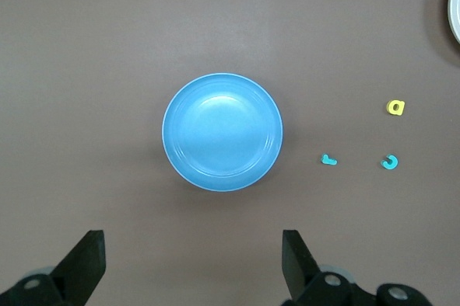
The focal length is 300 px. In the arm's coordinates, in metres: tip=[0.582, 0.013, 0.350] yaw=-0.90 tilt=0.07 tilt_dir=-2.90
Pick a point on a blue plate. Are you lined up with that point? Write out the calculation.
Blue plate: pixel (222, 123)
Where the gripper would land: (213, 128)
Gap right in the image ≈ 0.015 m
Gap up in the image ≈ 0.009 m
Image right, in the arm's axes = (cos(yaw), sin(yaw)) = (cos(-0.90), sin(-0.90)) = (0.622, -0.783)
Image up, in the arm's axes = (-sin(yaw), cos(yaw)) = (0.783, 0.622)
Move = gap right × image right + gap up × image up = 0.015 × (0.622, -0.783) + 0.009 × (0.783, 0.622) = (0.016, -0.006) m
Target = tip + move = (0.582, 0.013) + (0.016, -0.006) = (0.598, 0.007) m
Length of the move = √(0.016² + (-0.006)²) = 0.017 m
Lined up (within 0.02 m)? 0.017 < 0.02, so yes
